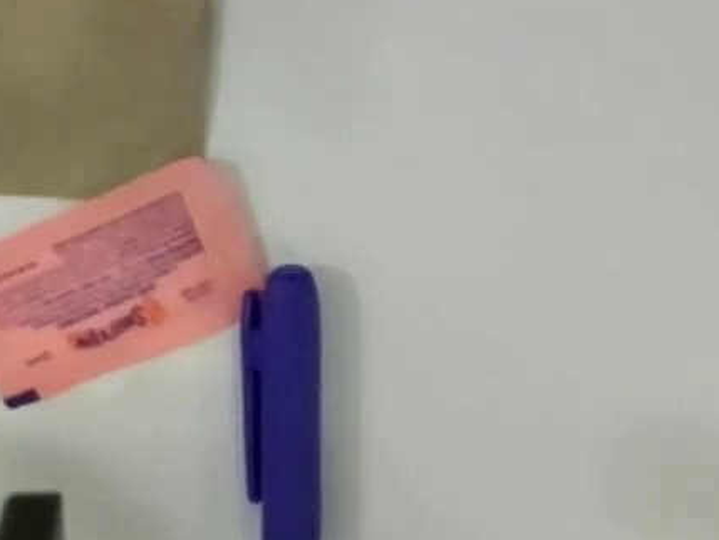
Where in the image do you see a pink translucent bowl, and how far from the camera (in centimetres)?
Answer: I can't tell, because I don't see any pink translucent bowl.
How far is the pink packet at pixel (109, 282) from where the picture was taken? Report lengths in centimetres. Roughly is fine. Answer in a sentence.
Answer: The pink packet at pixel (109, 282) sits about 25 cm away.
